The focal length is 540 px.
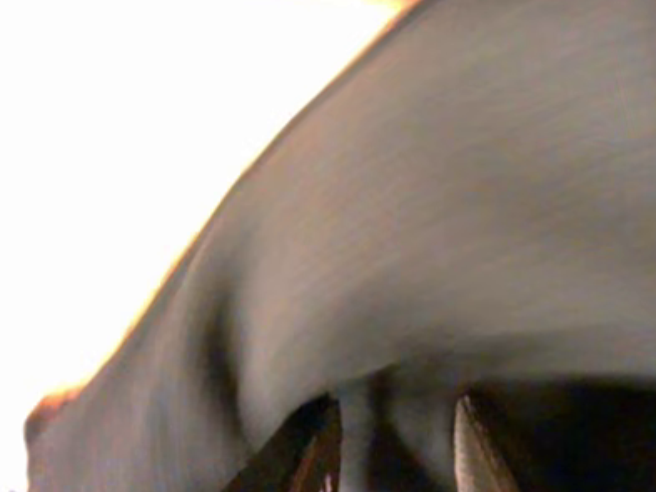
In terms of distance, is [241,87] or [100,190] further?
[100,190]

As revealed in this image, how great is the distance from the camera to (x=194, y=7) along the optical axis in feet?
0.540

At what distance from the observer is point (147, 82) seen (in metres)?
0.182

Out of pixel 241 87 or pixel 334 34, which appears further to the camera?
pixel 241 87

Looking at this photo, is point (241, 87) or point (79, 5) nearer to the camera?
point (241, 87)

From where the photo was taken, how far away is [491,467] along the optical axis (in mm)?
65

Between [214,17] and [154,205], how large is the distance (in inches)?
2.55

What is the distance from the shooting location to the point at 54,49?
0.211m

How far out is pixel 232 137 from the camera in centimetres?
16.2

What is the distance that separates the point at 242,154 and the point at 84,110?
8.0 cm

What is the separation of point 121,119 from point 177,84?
0.104 ft

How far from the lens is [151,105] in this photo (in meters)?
0.182

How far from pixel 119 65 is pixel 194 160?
0.048 m

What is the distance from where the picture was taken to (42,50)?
0.216m

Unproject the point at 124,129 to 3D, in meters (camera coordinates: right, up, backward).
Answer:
(-0.068, 0.040, -0.192)

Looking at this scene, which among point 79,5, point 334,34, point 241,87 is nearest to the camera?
point 334,34

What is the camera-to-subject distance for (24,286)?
0.814ft

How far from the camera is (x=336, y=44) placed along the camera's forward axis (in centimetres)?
13.5

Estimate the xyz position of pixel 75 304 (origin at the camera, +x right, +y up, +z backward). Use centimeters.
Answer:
(-9.7, -2.3, -22.6)

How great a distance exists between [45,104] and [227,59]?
0.326 feet

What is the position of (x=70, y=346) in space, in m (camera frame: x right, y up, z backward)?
(-0.102, -0.040, -0.232)

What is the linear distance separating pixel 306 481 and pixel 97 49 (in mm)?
177

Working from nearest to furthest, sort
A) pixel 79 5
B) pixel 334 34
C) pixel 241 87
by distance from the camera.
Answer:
pixel 334 34 < pixel 241 87 < pixel 79 5
